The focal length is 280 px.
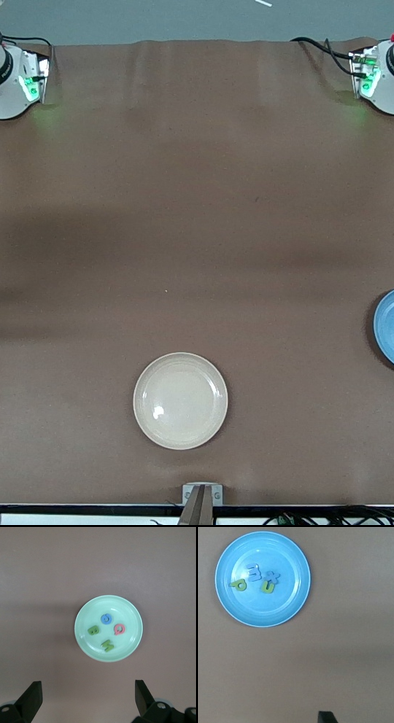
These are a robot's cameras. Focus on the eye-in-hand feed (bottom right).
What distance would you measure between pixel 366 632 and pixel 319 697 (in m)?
0.178

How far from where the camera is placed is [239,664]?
2.068 ft

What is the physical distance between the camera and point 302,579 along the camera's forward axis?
0.607 m

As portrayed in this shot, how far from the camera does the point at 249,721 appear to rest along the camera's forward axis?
0.649 m

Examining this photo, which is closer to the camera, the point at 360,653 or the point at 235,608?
the point at 235,608

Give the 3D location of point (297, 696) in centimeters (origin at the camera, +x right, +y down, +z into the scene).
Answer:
(0.0, 16.3, 65.3)

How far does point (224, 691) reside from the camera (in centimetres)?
63.4

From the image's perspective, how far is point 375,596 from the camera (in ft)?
2.110

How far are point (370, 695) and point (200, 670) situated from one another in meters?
0.387

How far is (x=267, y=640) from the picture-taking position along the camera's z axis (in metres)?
0.630

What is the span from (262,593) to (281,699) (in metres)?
0.244

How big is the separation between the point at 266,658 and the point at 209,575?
22.2cm

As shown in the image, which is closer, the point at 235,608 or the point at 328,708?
the point at 235,608

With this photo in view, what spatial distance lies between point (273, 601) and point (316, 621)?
0.103 m

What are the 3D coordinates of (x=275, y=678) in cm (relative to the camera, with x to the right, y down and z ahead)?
(-4.9, 12.1, 64.3)

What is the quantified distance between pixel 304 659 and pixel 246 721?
19.8cm

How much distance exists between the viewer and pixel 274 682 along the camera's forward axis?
644 mm

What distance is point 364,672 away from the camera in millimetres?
662

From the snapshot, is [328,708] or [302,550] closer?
[302,550]

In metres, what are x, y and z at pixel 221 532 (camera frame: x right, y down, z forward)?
(-0.161, -0.200, 0.590)

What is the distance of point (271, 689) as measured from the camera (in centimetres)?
64.5
